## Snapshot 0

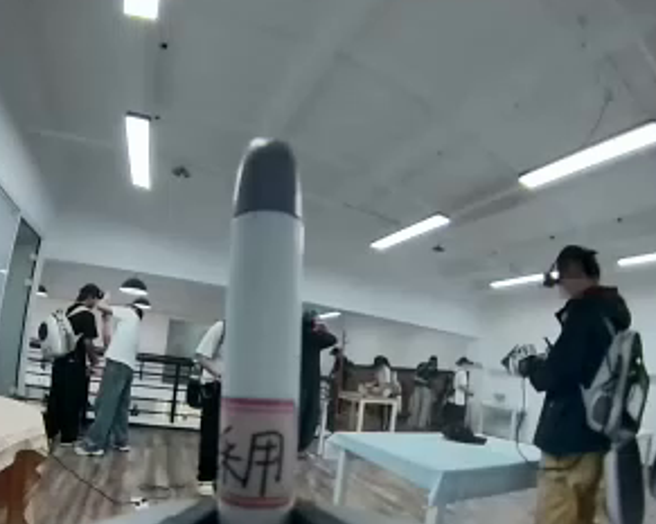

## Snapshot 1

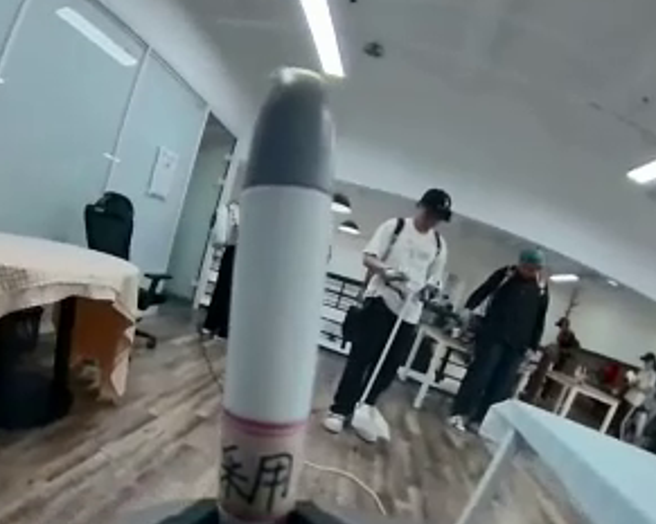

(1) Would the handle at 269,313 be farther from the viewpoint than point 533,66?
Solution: No
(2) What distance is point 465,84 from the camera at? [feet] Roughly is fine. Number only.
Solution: 12
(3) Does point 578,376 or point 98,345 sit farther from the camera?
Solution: point 578,376
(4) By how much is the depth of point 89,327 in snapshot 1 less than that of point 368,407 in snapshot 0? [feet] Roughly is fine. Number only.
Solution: 13
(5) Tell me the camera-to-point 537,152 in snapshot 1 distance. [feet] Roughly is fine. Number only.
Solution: 13
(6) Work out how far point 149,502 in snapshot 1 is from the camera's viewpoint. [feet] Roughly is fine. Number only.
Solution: 3
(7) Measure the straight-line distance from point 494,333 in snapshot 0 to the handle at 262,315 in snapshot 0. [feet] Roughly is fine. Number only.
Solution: 24
